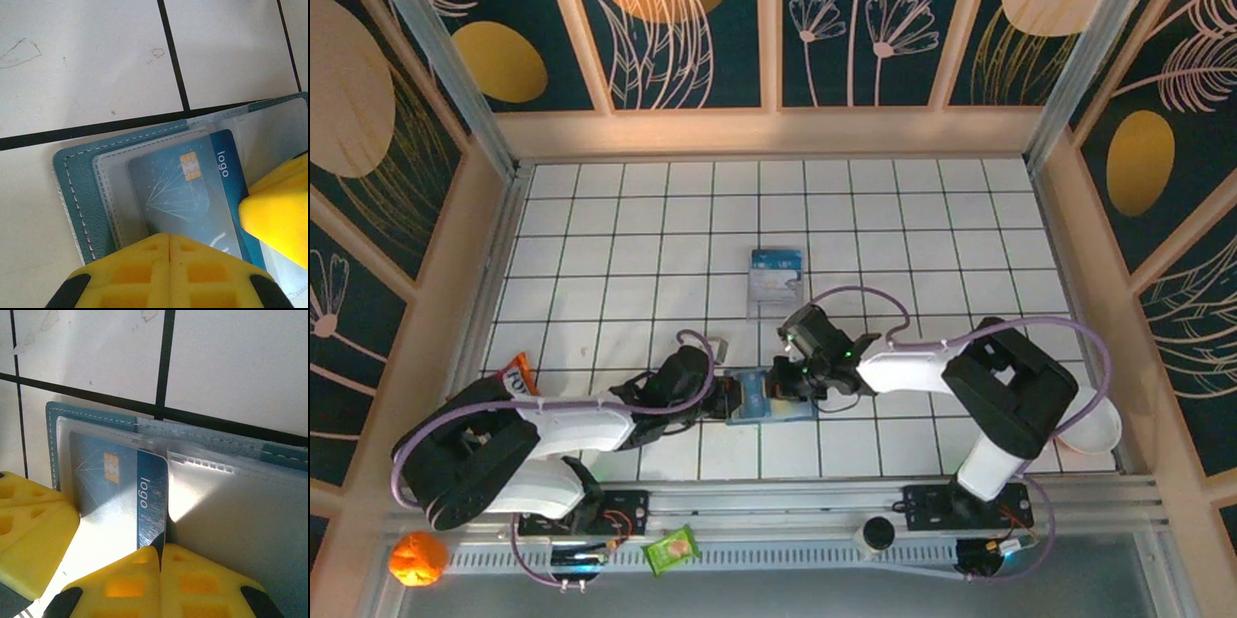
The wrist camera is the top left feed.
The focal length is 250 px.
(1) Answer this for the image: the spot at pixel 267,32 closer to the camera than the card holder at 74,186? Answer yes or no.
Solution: No.
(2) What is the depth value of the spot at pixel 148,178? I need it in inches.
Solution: Its depth is about 3.7 in.
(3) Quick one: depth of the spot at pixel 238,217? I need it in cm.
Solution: Maybe 11.5 cm.
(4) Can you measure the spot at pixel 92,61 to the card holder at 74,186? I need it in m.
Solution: Just about 0.049 m.
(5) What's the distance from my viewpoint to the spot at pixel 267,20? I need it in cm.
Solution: 15.9 cm or so.
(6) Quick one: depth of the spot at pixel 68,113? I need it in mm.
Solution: Approximately 93 mm.
